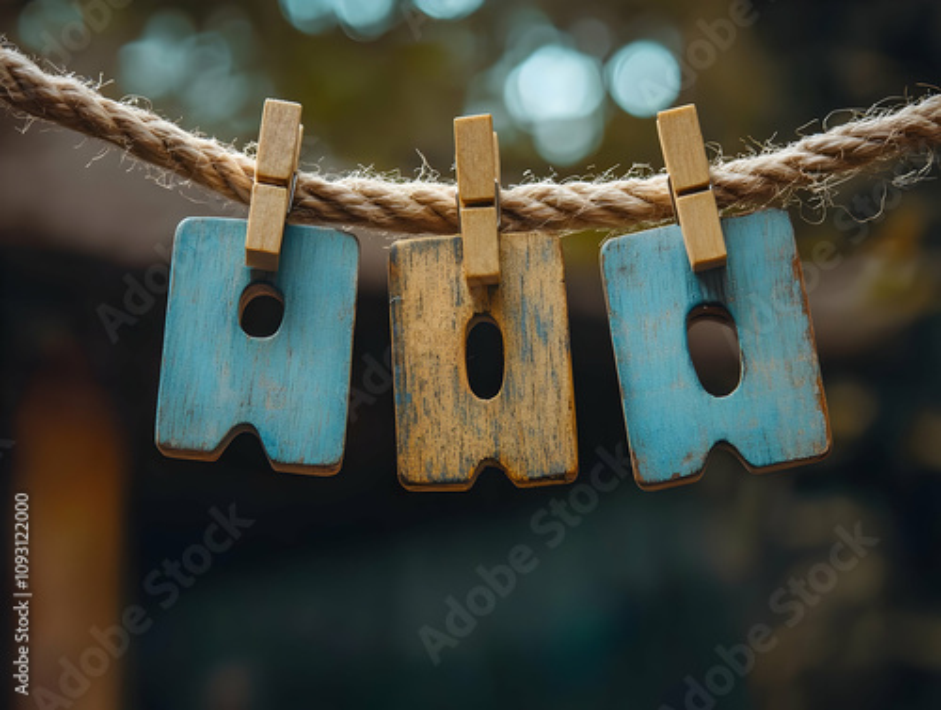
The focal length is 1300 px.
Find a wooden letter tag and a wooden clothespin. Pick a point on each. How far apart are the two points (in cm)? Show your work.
Wooden letter tag: at (667, 362), depth ≈ 53.6 cm
Wooden clothespin: at (273, 183), depth ≈ 54.4 cm
Difference in the image plane ≈ 18.0 cm
Depth difference = 54.4 - 53.6 = 0.8 cm
Total distance = sqrt(difference in the image plane^2 + depth difference^2) = sqrt(18.0^2 + 0.8^2) = 18.0 cm
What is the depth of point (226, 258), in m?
0.544
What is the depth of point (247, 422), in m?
0.528
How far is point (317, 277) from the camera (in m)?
0.545
